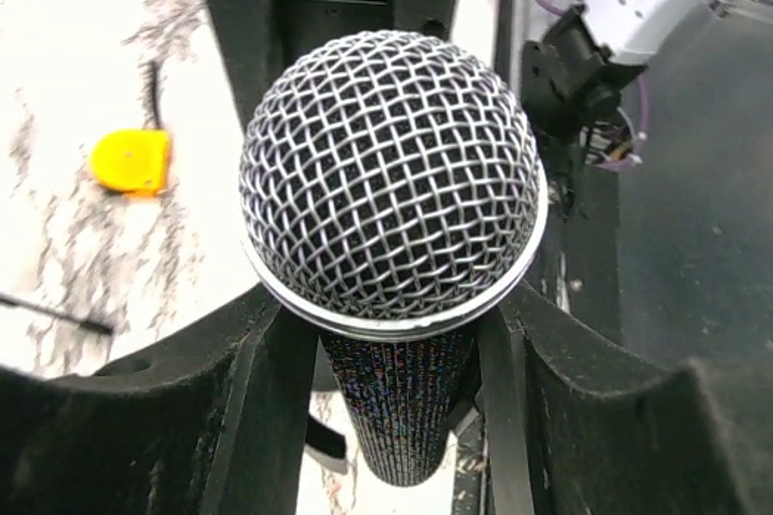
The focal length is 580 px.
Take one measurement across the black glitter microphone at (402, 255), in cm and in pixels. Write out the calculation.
True size ≈ 5.0 cm
Opposite edges: (241, 182), (500, 300)
Size in the image = sqrt((500 - 241)^2 + (300 - 182)^2) = 285 px
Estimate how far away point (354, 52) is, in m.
0.101
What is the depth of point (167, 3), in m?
0.565
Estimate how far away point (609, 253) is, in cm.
57.8
